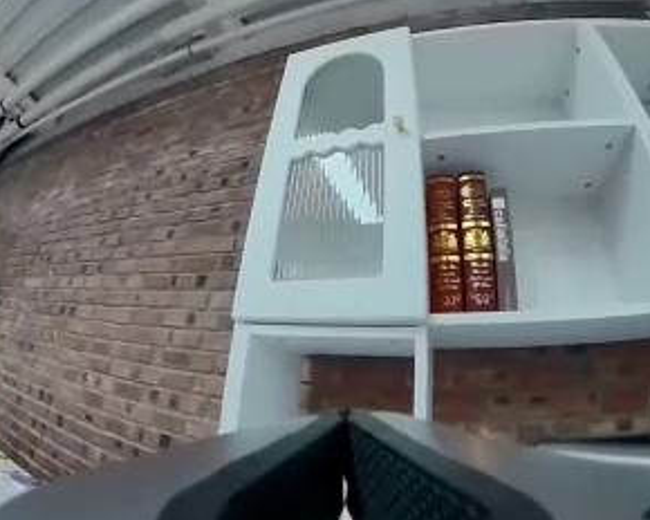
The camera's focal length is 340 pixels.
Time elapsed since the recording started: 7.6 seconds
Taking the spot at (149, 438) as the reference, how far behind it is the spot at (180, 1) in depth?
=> 15.7 inches.
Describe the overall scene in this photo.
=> A white shelving unit with a ribbed-glass cabinet door and open compartments stands against a brick wall, with a few books on one shelf. White pipes run along the ceiling at the upper left. Dark gripper jaws are visible at the bottom of the view.
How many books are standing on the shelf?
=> There are three books on the shelf.
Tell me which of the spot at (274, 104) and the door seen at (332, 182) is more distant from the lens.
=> The spot at (274, 104).
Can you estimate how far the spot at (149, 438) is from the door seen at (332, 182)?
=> 34.4 inches.
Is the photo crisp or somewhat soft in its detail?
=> The photo is somewhat soft, with fine details blurred.
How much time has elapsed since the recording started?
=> 7.6 seconds
